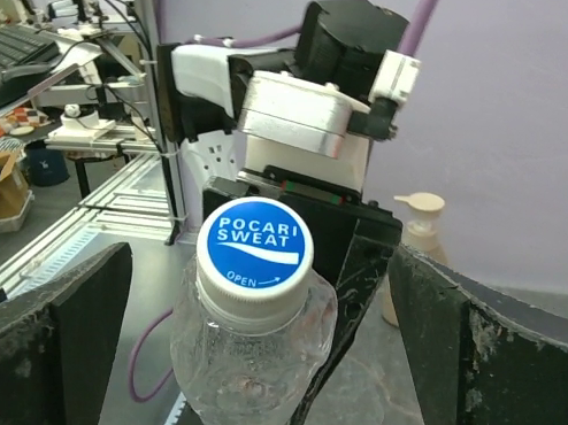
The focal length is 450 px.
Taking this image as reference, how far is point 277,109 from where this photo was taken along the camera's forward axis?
175 mm

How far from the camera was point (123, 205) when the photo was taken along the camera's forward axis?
41.06 inches

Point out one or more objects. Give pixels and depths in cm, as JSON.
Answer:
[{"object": "cap", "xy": [254, 248], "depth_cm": 11.1}]

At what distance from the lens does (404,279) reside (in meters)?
0.137

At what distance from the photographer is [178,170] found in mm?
870

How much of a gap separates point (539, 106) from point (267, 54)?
52.4 cm

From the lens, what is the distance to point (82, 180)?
1929 millimetres

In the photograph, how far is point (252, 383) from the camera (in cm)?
13.6

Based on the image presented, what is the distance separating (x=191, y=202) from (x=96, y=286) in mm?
798

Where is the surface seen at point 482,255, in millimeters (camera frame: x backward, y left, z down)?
(-825, -356, 77)

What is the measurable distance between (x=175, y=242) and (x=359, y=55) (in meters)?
0.732

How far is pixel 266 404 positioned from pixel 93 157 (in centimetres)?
175.5

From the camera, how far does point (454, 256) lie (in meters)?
0.840

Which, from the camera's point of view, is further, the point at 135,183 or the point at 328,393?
the point at 135,183

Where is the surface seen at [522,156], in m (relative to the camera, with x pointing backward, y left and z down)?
(-0.724, -0.378, -0.089)

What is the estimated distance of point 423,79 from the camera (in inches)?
27.63

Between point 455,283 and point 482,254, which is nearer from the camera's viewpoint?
point 455,283

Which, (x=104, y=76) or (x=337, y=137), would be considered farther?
(x=104, y=76)
